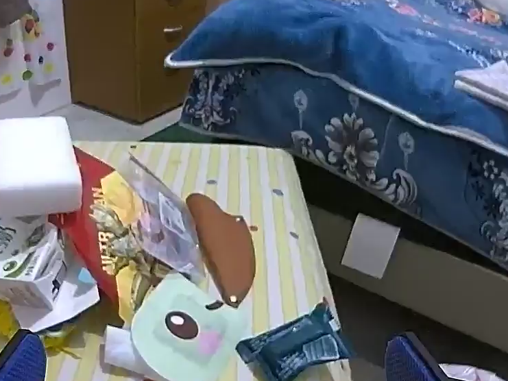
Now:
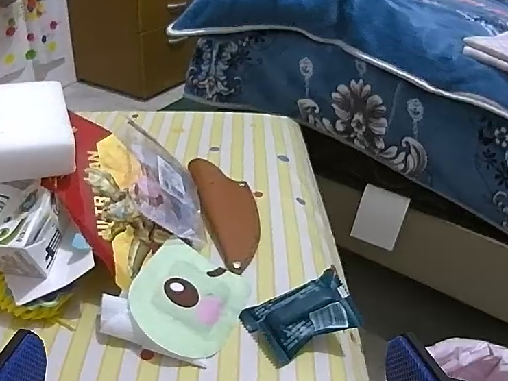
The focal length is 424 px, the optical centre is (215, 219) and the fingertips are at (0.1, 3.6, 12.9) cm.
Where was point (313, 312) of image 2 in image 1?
[306, 344]
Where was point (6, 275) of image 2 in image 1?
[13, 305]
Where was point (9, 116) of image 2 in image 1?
[18, 152]
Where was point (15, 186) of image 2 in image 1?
[22, 220]
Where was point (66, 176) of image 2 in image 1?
[73, 213]
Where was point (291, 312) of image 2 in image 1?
[285, 344]
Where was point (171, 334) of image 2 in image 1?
[171, 364]
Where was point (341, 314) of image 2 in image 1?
[332, 346]
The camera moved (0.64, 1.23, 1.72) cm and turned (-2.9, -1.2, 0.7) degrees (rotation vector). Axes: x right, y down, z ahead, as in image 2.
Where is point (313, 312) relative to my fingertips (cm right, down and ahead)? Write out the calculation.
Match in image 1: (306, 344)
Lens distortion: small
Without the rotation = (306, 344) rotated by (2.9, 1.2, -0.7) degrees = (315, 320)
Parallax in y = 320 - 312 = 8 px, too small to triangulate
Estimated depth ≈ 29.1 cm
Right of the camera ≈ 7.0 cm
Down from the camera ≈ 6.6 cm
Offset = (right, down, depth) - fingertips = (7.0, 6.6, 29.1) - (0.1, 3.6, 12.9) = (6.9, 3.0, 16.2) cm
Would closing now pinch that exact spot? no
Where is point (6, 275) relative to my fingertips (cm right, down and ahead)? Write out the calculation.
Match in image 1: (13, 305)
Lens distortion: large, but it has little effect on this depth
Without the rotation = (13, 305) rotated by (2.9, 1.2, -0.7) degrees = (26, 285)
Parallax in x = 26 - 6 = 20 px
Pixels from centre = 26 - 215 = -189 px
Depth = (focal length * move right - pixels from centre * move ahead) / parallax = (424 * 0.64 - (-189) * 1.72) / 20 = (271.36 - (-325.08)) / 20 = 596.44 / 20 = 29.8 cm
Right of the camera ≈ -16.1 cm
Down from the camera ≈ 4.3 cm
Offset = (right, down, depth) - fingertips = (-16.1, 4.3, 29.8) - (0.1, 3.6, 12.9) = (-16.2, 0.7, 16.9) cm
Would closing now pinch that exact spot? no
